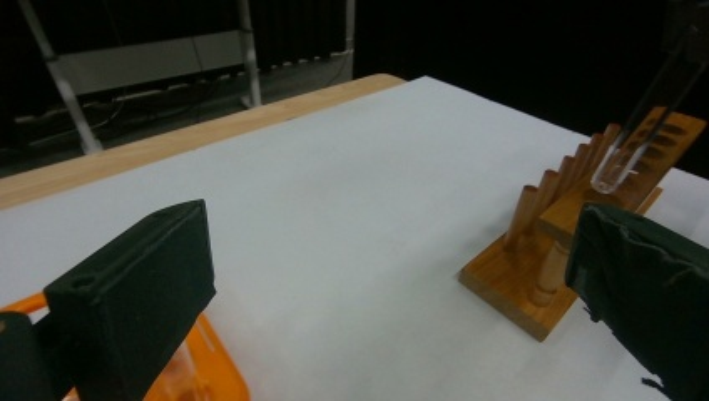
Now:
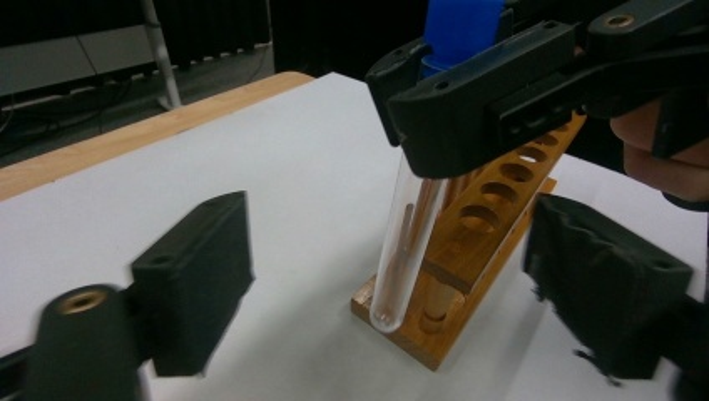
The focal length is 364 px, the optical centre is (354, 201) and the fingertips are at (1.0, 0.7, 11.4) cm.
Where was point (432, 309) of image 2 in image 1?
[544, 283]
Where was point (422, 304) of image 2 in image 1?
[533, 279]
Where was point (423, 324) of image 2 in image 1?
[534, 297]
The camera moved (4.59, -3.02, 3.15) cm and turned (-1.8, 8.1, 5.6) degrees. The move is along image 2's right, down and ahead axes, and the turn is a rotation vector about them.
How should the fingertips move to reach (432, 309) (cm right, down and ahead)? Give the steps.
In image 1: (544, 283)
Lens distortion: small
With the camera's turn undone = (544, 283) rotated by (1.8, -8.1, -5.6) degrees = (488, 251)
Disparity in y = 251 − 309 = -58 px
Pixels from centre = 251 − 201 = 50 px
Depth = (focal length × move down − pixels from centre × move ahead) / disparity = (364 × (-3.02) − 50 × 3.15) / (-58) = (-1099.28 − 157.5) / (-58) = -1256.78 / (-58) = 21.7 cm
Right of the camera = (x − centre x) × depth / focal length = (432 − 354) × 21.7 / 364 = 4.6 cm
Down from the camera = (y − centre y) × depth / focal length = (309 − 201) × 21.7 / 364 = 6.4 cm
Offset = (right, down, depth) − fingertips = (4.6, 6.4, 21.7) − (1.0, 0.7, 11.4) = (3.6, 5.7, 10.3) cm
Between the fingers? no
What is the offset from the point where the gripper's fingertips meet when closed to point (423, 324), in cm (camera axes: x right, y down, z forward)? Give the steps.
In image 1: (534, 297)
Lens distortion: small
With the camera's turn undone = (534, 297) rotated by (1.8, -8.1, -5.6) degrees = (480, 265)
Disparity in y = 265 − 324 = -59 px
Pixels from centre = 265 − 201 = 64 px
Depth = (focal length × move down − pixels from centre × move ahead) / disparity = (364 × (-3.02) − 64 × 3.15) / (-59) = (-1099.28 − 201.6) / (-59) = -1300.88 / (-59) = 22.0 cm
Right of the camera = (x − centre x) × depth / focal length = (423 − 354) × 22.0 / 364 = 4.2 cm
Down from the camera = (y − centre y) × depth / focal length = (324 − 201) × 22.0 / 364 = 7.4 cm
Offset = (right, down, depth) − fingertips = (4.2, 7.4, 22.0) − (1.0, 0.7, 11.4) = (3.2, 6.7, 10.6) cm
Between the fingers? no
